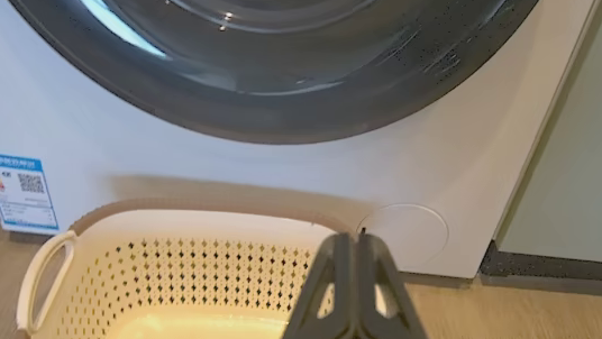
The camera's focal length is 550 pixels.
Query: I need the depth offset of the spot at pixel (43, 195) relative to the spot at pixel (367, 8), please. Use m. Leave out the unit.
Result: 0.195
Query: What's the camera's distance to the spot at pixel (6, 112), in m? Leave out the unit.
Result: 0.602
Query: Tell me how far into the scene the spot at pixel (596, 260) sits, measured from the camera. Use m. Leave out the unit.
Result: 0.679
Query: What is the distance between the camera and the spot at pixel (347, 218), in m? Leave out the unit.
Result: 0.657
Query: Need depth of the spot at pixel (89, 88) from the camera. Use m. Leave out the unit.
Result: 0.575
Query: What's the distance from my viewpoint to the spot at pixel (160, 45), in m? Leave out the unit.
Result: 0.511
